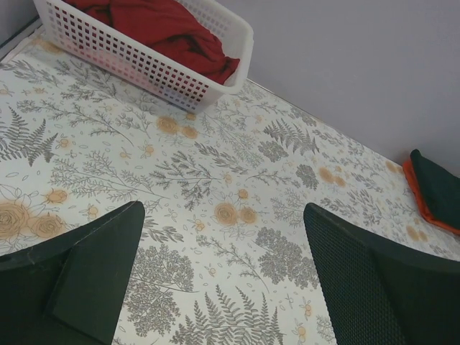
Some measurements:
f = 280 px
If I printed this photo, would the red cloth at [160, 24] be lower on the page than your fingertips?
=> No.
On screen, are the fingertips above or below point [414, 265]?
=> Above.
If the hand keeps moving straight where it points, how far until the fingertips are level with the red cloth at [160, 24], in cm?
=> 40.5 centimetres.
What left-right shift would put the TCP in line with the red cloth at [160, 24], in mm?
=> Left 107 millimetres.
